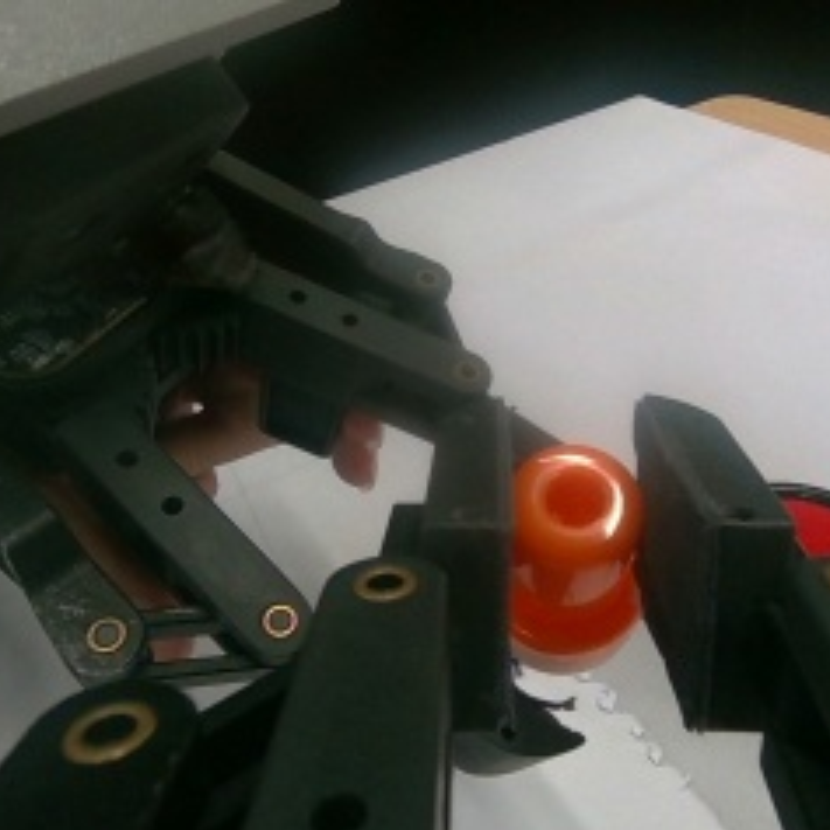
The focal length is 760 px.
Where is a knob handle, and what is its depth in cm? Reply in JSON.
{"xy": [572, 509], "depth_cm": 9.6}
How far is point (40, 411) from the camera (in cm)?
10.9
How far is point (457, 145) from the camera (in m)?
0.62
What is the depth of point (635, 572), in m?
0.10
